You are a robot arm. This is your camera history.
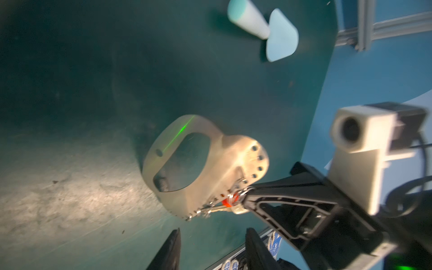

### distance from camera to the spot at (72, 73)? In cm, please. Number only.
11.7

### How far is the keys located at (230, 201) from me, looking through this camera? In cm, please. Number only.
13.7

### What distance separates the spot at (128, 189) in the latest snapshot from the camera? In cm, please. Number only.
16.7

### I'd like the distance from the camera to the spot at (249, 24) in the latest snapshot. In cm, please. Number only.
19.6

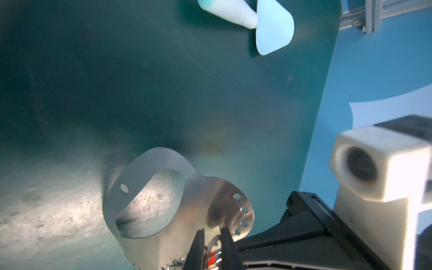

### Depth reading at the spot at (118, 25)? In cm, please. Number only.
12.0

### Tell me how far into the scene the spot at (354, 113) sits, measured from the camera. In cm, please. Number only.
49.8

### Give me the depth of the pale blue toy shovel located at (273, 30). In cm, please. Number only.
23.5

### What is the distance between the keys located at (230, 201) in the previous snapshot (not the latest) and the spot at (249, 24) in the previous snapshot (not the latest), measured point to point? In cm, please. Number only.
20.7

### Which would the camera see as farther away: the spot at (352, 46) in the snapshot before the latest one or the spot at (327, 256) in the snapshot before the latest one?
spot at (352, 46) in the snapshot before the latest one

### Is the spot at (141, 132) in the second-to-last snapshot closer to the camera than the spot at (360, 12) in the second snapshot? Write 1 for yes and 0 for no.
1

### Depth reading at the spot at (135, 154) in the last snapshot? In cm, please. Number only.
14.9

